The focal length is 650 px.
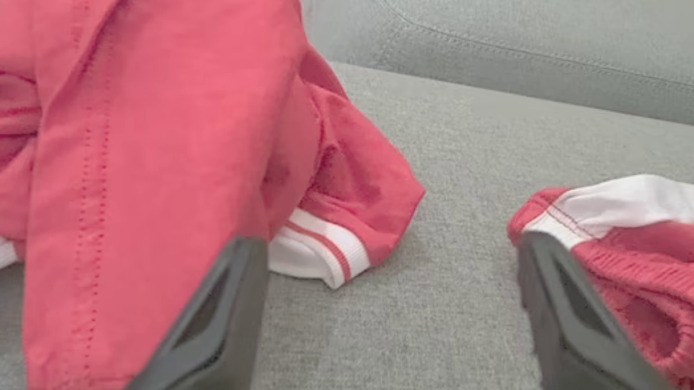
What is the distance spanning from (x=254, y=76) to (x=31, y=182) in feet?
0.233

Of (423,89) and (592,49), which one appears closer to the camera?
(423,89)

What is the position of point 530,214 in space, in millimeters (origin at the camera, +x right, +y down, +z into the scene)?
(71, 8, 245)

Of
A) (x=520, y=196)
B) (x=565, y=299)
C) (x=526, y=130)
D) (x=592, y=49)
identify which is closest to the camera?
(x=565, y=299)

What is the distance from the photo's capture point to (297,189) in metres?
0.223

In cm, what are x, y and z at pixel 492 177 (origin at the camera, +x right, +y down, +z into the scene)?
(7.2, -0.9, 31.6)

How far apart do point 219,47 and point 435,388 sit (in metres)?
0.126

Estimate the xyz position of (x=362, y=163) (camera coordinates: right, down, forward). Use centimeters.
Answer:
(0.7, -1.2, 25.6)

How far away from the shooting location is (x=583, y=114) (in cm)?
42.6

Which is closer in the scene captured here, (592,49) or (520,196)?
(520,196)

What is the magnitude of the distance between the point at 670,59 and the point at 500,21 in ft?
0.606

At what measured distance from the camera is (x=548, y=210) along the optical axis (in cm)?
24.3

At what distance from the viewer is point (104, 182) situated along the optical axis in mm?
176

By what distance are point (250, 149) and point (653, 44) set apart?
0.597 metres

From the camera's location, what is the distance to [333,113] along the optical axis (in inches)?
10.46

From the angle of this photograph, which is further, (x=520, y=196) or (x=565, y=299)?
(x=520, y=196)

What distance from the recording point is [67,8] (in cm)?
19.9

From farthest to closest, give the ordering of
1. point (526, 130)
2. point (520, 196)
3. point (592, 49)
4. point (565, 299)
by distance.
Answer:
point (592, 49) > point (526, 130) > point (520, 196) > point (565, 299)

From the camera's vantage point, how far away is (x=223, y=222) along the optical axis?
16.4cm

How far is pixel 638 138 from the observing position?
402mm

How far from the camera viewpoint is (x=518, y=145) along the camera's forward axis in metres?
0.352

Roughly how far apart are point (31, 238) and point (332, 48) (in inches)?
21.96

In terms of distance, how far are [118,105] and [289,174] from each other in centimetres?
5.8
